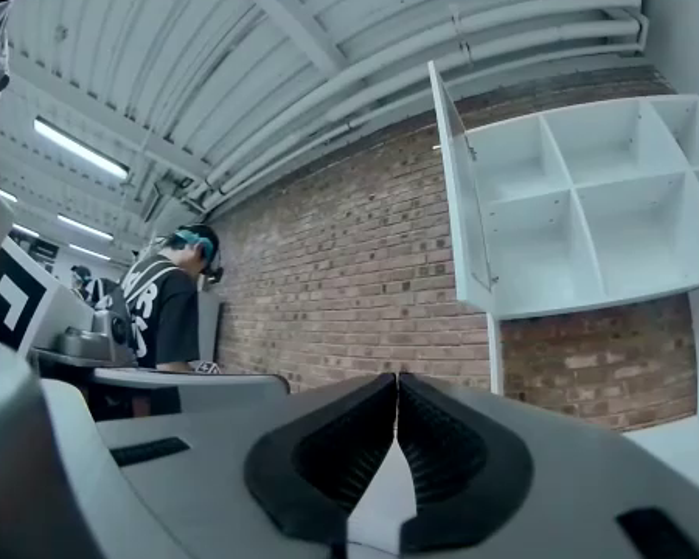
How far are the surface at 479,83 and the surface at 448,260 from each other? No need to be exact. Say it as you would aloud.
one hundred eleven centimetres
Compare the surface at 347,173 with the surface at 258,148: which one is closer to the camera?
the surface at 347,173
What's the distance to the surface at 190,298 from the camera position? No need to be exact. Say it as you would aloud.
seventy-five centimetres
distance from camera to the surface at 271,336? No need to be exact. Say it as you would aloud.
one hundred fifty-six centimetres
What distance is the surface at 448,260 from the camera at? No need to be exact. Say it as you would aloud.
ninety-four centimetres
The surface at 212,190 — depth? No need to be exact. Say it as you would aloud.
two hundred twenty-nine centimetres
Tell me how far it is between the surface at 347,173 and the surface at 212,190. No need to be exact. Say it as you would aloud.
one hundred sixty-eight centimetres
